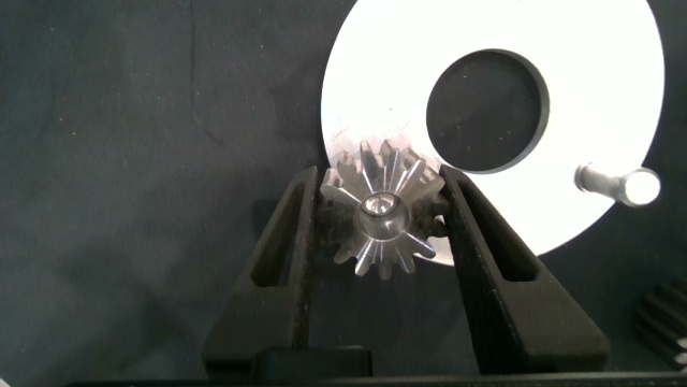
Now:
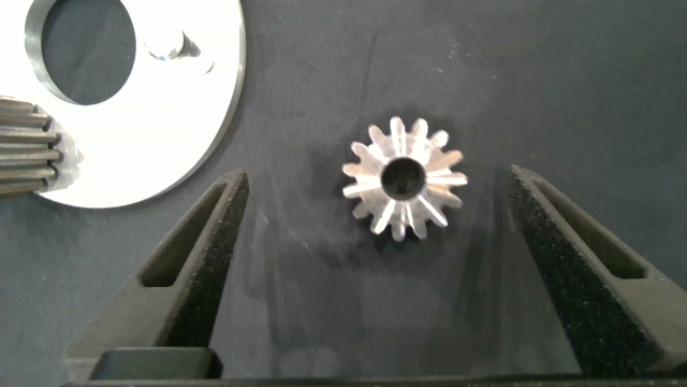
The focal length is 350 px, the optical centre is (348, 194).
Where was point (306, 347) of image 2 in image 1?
out of view
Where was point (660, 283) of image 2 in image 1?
on the gripper
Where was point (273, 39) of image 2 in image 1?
hidden
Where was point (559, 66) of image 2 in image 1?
out of view
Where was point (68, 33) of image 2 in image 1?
[462, 88]
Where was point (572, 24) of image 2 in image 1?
out of view
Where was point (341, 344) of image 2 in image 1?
out of view
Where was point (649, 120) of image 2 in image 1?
out of view
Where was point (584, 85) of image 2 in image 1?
out of view
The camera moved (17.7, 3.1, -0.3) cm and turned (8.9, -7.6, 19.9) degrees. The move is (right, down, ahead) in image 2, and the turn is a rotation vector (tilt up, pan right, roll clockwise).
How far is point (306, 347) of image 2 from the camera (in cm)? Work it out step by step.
Same point in image 1: out of view, so can't triangulate
Estimated depth: about 15.7 cm
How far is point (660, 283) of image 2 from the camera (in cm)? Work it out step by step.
Same point in image 1: it moves with the camera, so can't triangulate
Estimated depth: about 7.6 cm
